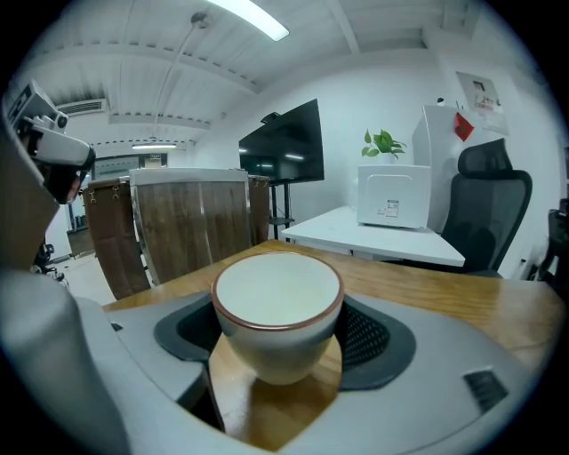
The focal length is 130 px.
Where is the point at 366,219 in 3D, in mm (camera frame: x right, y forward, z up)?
(368, 516, 30)

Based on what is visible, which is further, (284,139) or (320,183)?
(320,183)

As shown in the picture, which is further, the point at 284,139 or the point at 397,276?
the point at 284,139

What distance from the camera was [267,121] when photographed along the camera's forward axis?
133.8cm

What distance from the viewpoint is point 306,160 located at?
3.447 ft

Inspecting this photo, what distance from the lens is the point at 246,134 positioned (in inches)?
82.78

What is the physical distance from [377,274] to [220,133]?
11.838ft

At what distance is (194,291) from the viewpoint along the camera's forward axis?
0.740ft

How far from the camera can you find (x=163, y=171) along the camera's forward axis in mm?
525

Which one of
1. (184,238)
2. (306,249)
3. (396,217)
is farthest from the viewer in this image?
(184,238)

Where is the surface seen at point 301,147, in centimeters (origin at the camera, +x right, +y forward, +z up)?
(18.3, 104.7, 67.6)

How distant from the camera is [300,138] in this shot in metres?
1.033

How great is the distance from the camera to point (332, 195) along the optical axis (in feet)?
4.885

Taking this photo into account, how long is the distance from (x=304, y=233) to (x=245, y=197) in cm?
64.7

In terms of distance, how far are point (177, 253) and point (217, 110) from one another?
10.769 feet

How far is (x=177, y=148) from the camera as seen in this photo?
133.60 inches

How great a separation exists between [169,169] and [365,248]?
0.916 meters

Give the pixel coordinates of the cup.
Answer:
[278,307]
